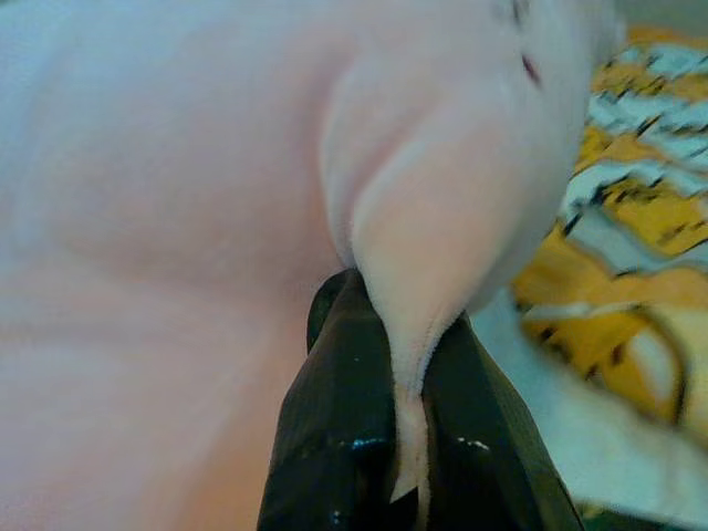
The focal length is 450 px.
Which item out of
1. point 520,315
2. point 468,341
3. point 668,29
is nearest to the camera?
point 468,341

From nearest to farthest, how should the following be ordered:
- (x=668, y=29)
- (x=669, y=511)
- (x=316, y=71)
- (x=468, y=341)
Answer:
(x=468, y=341) < (x=316, y=71) < (x=669, y=511) < (x=668, y=29)

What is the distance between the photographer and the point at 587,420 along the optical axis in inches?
11.00

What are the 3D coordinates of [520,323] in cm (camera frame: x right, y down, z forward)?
(12.3, 4.6, 33.2)

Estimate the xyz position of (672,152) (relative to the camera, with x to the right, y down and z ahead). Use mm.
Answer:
(374, -129, 524)

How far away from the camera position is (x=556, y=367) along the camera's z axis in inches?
11.98

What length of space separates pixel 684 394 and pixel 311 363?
27.6 centimetres

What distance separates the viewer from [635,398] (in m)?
0.268

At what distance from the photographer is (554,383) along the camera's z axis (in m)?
0.298

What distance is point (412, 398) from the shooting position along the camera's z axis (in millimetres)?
61

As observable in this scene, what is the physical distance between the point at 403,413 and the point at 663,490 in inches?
10.50

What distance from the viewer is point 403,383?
0.203 feet

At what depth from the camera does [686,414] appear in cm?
24.5

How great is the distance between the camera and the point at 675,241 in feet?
1.264

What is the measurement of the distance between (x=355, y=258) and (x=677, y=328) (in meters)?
0.291

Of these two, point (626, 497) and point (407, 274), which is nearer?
point (407, 274)

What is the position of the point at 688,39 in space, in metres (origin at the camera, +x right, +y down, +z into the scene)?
(0.667, -0.445, 0.892)

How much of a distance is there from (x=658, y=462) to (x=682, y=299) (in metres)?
0.135

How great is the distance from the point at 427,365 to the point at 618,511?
255mm

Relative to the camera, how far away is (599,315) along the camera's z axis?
310 millimetres

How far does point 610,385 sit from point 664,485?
0.189 ft

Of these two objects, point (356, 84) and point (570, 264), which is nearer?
point (356, 84)

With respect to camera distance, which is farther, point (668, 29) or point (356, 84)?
point (668, 29)
